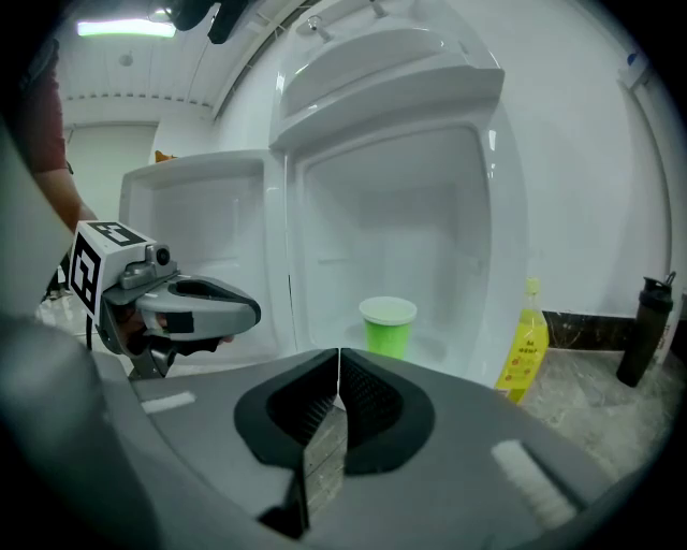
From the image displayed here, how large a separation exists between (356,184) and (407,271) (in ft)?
0.646

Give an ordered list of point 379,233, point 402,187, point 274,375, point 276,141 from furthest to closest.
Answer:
point 379,233, point 402,187, point 276,141, point 274,375

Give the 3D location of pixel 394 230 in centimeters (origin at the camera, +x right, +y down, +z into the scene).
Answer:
(11.1, -7.8, 31.4)

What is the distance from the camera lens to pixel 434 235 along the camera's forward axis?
10.71 inches

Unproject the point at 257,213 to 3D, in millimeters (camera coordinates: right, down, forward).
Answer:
(-132, -89, 235)

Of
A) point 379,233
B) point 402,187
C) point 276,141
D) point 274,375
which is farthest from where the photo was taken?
point 379,233

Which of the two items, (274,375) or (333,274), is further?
(333,274)

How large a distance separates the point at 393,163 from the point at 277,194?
0.580 feet

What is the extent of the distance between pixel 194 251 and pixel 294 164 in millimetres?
213

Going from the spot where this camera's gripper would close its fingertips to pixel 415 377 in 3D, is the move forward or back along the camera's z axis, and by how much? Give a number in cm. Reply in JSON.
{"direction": "back", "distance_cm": 4.6}

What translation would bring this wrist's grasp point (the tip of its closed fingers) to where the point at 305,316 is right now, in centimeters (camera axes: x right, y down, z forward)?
(-4.8, 2.3, 14.4)

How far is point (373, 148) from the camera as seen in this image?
0.174m

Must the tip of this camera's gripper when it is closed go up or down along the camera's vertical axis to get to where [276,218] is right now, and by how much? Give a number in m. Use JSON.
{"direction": "up", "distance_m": 0.126}

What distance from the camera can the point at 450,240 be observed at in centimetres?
25.5

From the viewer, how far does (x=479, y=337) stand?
12.7 centimetres

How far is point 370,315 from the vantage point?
0.184 meters

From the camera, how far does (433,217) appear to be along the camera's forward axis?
268 mm

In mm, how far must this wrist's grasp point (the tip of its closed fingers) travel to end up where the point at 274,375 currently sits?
49

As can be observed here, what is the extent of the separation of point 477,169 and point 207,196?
40.0cm

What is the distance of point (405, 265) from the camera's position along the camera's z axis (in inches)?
12.24

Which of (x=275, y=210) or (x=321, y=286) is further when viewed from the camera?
(x=321, y=286)

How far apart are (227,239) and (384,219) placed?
295 millimetres

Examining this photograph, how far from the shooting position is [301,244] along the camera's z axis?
23.5 cm

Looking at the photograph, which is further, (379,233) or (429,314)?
(379,233)

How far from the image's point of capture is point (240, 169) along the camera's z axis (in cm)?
20.7

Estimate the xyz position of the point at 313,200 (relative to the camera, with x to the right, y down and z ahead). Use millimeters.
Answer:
(-41, -108, 242)

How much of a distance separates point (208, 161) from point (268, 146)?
0.094 m
